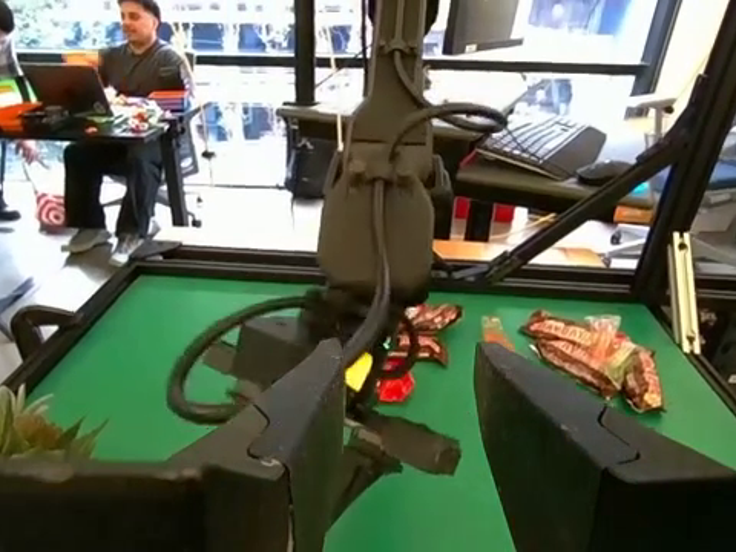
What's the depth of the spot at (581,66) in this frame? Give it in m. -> Approximately 3.18 m.
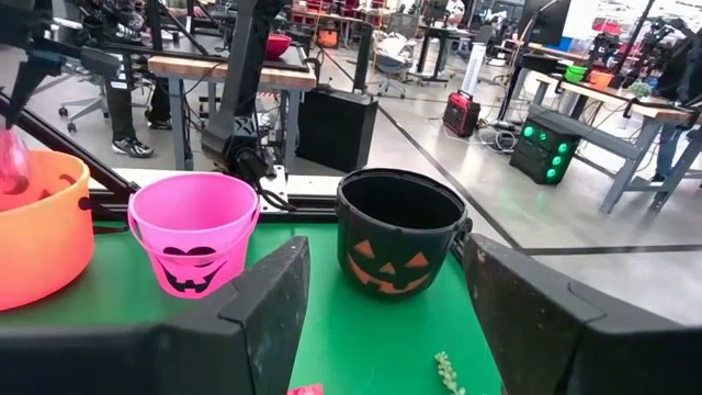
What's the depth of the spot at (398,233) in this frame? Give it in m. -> Approximately 0.41 m.
